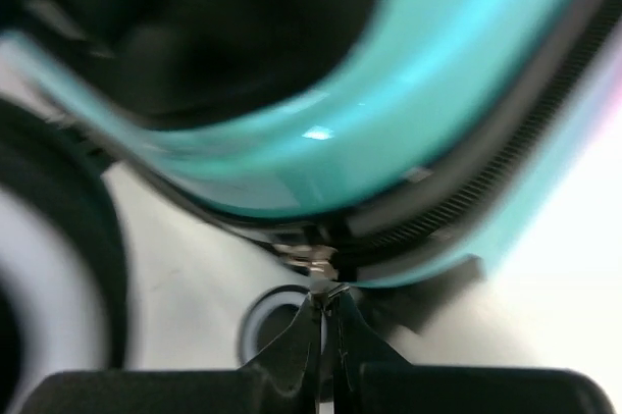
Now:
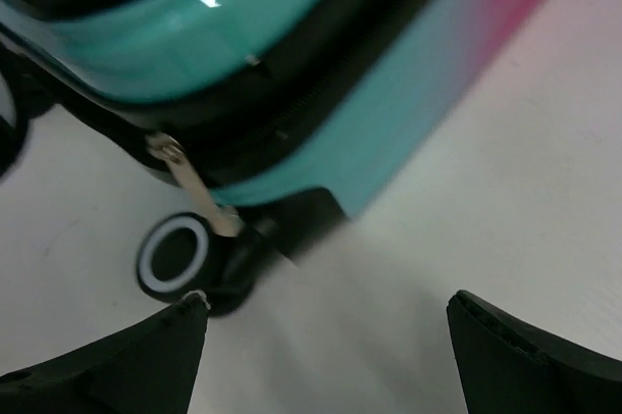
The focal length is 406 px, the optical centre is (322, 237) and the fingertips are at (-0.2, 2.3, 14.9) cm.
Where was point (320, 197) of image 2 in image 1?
[463, 269]
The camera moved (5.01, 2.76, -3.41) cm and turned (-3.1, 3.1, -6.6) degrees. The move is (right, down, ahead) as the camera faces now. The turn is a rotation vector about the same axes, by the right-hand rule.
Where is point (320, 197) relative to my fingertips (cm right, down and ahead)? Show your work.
Match in image 1: (463, 269)
Lens distortion: small
Corrected for the turn = (463, 269) rotated by (3.1, -3.1, 6.6) degrees = (435, 261)
Disparity in x = 435 − 320 = 115 px
Pixels from centre = 435 − 322 = 113 px
Depth = (focal length × move right − pixels from centre × move ahead) / disparity = (406 × 5.01 − 113 × (-3.41)) / 115 = (2034.06 − (-385.33)) / 115 = 2419.39 / 115 = 21.0 cm
Right of the camera = (x − centre x) × depth / focal length = (320 − 322) × 21.0 / 406 = -0.1 cm
Down from the camera = (y − centre y) × depth / focal length = (197 − 237) × 21.0 / 406 = -2.1 cm
Offset = (right, down, depth) − fingertips = (-0.1, -2.1, 21.0) − (-0.2, 2.3, 14.9) = (0.1, -4.4, 6.1) cm
Between the fingers? no
